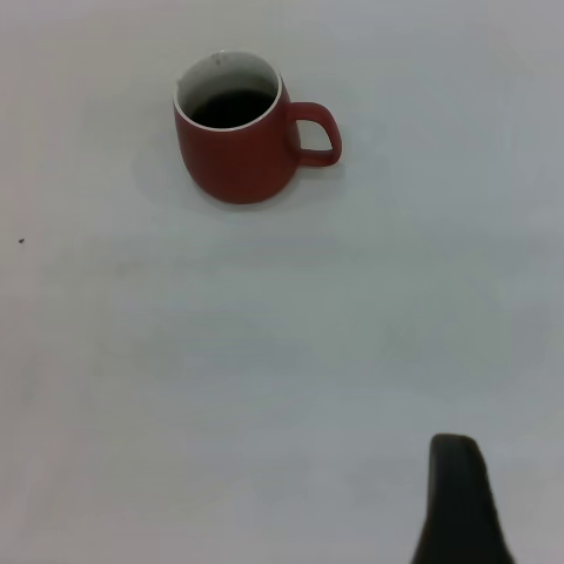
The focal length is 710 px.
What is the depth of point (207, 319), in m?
0.468
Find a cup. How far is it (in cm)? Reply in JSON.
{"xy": [233, 135], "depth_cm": 45.7}
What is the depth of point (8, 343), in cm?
46.8
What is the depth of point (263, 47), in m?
0.583
